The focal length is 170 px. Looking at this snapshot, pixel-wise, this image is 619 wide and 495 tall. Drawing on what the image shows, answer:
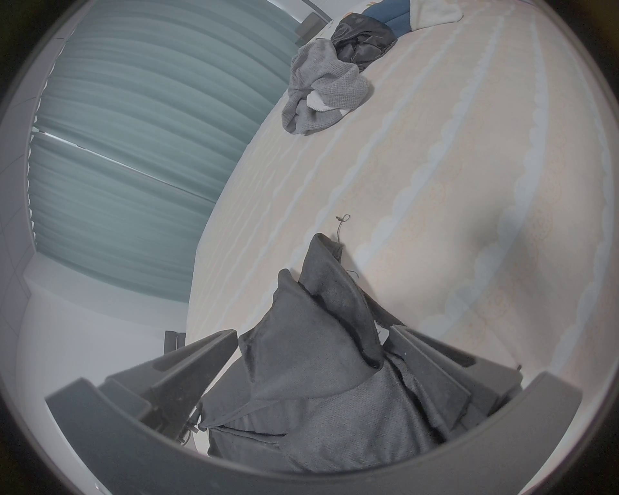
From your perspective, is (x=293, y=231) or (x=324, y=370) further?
(x=293, y=231)

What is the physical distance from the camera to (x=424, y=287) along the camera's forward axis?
0.096m

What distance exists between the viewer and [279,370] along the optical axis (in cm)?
16.3

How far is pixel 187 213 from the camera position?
4.366 ft

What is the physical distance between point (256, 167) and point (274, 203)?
1.004ft

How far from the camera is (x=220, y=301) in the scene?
39.1 centimetres

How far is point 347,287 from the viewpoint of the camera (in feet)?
0.411

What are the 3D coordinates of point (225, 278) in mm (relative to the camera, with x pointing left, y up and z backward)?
(218, -81, -401)

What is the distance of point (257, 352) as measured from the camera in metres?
0.199

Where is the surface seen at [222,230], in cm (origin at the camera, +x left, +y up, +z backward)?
(33.6, 6.7, -60.2)

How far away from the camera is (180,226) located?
137.0 centimetres

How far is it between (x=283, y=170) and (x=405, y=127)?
9.61 inches

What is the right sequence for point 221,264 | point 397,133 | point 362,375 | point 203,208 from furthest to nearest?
point 203,208
point 221,264
point 397,133
point 362,375

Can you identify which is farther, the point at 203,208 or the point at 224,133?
the point at 203,208

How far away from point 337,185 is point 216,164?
4.640 ft

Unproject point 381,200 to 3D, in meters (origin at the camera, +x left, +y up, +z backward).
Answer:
(-0.065, 0.042, -0.140)

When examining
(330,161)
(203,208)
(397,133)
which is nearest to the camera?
(397,133)

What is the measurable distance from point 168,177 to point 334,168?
1.562 metres

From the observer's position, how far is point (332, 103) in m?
0.215

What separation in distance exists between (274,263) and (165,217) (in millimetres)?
1678

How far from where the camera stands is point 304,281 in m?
0.163

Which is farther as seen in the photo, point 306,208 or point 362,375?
point 306,208

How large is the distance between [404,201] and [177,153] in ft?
5.201
